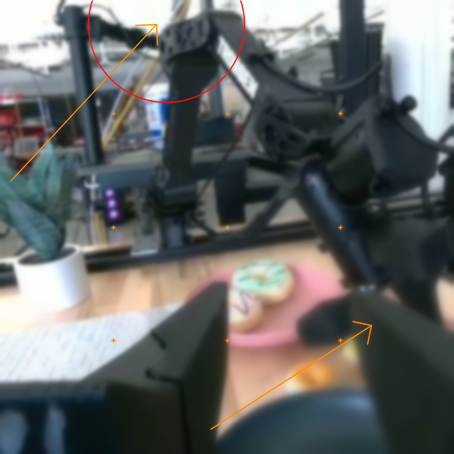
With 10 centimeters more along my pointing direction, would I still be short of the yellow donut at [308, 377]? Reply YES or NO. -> YES.
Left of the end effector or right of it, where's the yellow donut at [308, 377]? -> Right.
